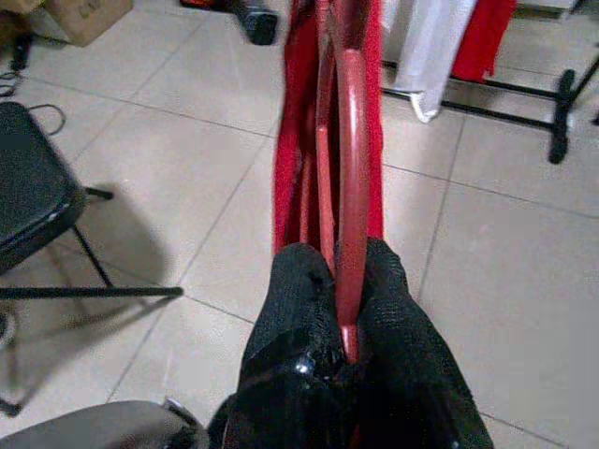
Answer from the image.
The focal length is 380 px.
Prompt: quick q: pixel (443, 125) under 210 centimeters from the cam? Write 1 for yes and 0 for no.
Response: 1

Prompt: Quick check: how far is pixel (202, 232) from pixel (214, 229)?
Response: Around 3.2 centimeters.

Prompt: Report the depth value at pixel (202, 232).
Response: It's 98.0 centimeters away.

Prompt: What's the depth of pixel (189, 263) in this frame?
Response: Roughly 94.4 centimeters from the viewpoint.

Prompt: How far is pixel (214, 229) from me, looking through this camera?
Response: Pixel (214, 229) sits about 98.8 centimeters away.

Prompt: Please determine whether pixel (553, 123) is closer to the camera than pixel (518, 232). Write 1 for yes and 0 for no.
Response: 0

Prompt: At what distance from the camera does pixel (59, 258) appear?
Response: It's roughly 99.7 centimeters from the lens.

